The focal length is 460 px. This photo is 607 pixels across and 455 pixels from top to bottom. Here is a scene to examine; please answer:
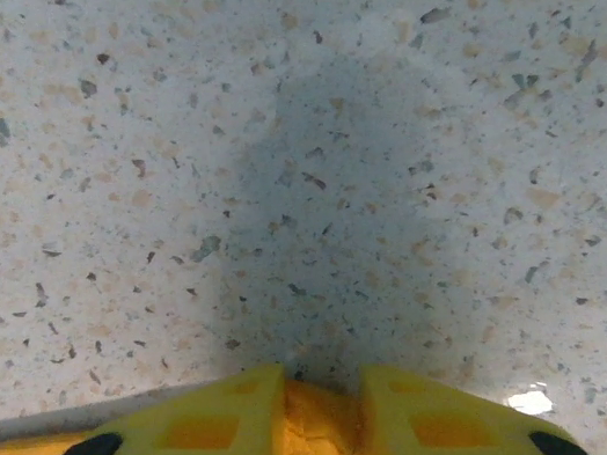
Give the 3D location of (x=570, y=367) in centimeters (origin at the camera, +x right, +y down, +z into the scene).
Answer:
(5.5, 2.9, 9.2)

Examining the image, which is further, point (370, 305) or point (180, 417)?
point (370, 305)

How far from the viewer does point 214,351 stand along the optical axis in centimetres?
9.8

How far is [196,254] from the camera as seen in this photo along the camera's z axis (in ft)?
0.30

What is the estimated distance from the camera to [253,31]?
0.271 ft

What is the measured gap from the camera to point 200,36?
0.08m

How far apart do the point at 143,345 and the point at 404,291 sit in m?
0.06

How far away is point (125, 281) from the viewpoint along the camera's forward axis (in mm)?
96

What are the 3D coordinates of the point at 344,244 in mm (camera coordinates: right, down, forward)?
(8, 3, 90)

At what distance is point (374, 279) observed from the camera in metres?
0.09

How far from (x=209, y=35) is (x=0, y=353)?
0.08m

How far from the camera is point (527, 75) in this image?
8.0cm

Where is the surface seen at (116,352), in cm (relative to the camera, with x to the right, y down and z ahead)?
(-4.1, 2.7, 10.0)

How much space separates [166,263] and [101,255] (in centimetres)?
1.4

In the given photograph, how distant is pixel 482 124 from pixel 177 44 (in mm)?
59

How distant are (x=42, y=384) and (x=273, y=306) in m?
0.06

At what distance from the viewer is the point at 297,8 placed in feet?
0.27

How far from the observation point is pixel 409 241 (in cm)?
8.9

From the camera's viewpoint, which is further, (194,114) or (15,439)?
(15,439)

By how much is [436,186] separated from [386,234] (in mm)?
13
